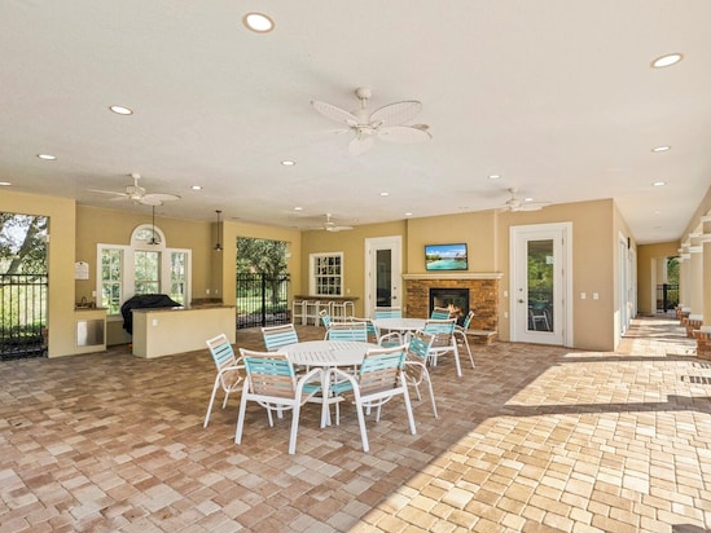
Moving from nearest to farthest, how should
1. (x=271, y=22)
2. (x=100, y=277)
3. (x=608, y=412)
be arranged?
(x=271, y=22) < (x=608, y=412) < (x=100, y=277)

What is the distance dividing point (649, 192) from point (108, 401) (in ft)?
27.7

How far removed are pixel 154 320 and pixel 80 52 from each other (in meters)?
5.55

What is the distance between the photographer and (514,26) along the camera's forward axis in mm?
2266

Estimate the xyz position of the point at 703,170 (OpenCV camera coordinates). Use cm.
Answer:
(458, -127, 542)

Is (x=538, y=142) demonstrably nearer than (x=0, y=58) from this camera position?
No

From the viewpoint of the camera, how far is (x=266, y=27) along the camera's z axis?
2.26 m

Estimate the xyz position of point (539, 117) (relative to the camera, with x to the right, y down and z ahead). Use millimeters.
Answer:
(1606, -1309, 3582)

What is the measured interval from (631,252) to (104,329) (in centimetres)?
1439

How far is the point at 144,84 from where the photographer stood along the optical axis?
293 centimetres

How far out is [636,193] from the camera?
22.6 ft

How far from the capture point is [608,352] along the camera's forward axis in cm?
734

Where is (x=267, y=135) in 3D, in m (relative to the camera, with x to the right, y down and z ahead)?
(-0.88, -1.30, 4.01)

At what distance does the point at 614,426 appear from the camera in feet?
12.7

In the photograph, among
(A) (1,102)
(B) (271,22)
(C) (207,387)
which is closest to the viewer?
(B) (271,22)

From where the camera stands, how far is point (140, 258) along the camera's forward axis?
355 inches

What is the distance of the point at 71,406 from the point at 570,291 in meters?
8.06

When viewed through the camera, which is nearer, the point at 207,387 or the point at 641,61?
the point at 641,61

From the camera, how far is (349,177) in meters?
5.80

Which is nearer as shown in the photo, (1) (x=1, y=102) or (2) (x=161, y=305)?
(1) (x=1, y=102)

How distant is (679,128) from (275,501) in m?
4.71

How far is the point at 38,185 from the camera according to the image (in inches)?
239

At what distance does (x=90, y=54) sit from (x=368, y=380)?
3.04 metres
